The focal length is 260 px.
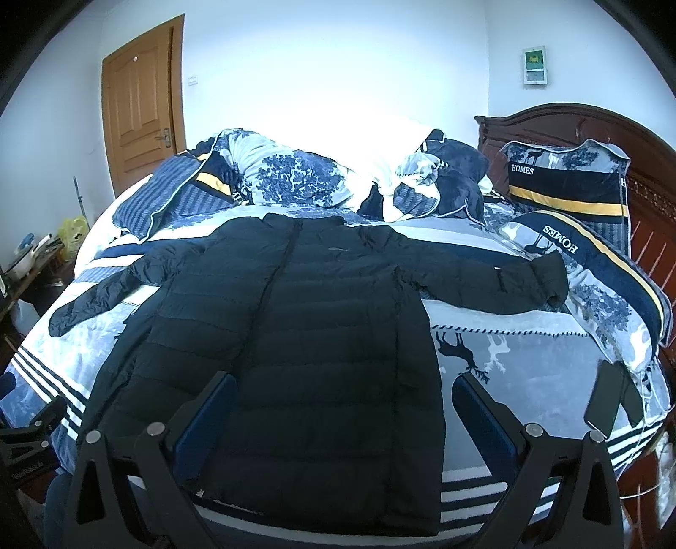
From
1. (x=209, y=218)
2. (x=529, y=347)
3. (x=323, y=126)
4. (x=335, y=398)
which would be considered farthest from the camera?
(x=323, y=126)

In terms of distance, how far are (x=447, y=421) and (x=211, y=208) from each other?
3.310 feet

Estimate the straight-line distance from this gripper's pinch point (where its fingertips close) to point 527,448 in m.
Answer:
0.09

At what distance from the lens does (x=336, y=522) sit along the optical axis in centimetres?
17.5

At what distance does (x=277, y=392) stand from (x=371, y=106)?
6.294 feet

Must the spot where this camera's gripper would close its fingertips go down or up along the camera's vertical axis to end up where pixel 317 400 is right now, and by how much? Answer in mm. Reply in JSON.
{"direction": "down", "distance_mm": 78}

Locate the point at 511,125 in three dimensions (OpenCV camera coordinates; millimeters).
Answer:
(1115, -1145, 1161)

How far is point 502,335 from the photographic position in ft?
1.30

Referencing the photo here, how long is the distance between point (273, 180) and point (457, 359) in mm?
810

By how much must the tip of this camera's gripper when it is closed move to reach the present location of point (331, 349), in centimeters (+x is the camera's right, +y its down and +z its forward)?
(-1.6, 3.0, 20.2)

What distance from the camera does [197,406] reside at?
78 mm

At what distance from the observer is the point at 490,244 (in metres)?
0.68

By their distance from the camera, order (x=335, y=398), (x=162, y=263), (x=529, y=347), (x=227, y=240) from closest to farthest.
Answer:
(x=335, y=398)
(x=529, y=347)
(x=162, y=263)
(x=227, y=240)

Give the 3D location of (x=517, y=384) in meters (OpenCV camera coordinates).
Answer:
(0.267, 0.130, 0.316)

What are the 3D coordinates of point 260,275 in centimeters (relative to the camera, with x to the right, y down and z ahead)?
(-15.0, -4.2, 46.1)

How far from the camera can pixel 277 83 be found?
134.1 cm

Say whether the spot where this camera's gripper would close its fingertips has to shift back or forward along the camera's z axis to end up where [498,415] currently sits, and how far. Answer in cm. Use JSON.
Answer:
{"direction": "back", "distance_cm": 5.6}

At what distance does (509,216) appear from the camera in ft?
2.82

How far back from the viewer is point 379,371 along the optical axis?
1.022ft

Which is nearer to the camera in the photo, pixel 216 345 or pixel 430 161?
pixel 216 345

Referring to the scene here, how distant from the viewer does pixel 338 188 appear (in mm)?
802

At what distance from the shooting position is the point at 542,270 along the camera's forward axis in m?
0.44

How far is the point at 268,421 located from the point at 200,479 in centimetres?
10.3

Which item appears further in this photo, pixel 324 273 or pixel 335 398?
pixel 324 273

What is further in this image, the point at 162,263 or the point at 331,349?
the point at 162,263

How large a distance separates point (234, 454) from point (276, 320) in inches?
7.87

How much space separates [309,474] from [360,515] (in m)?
0.07
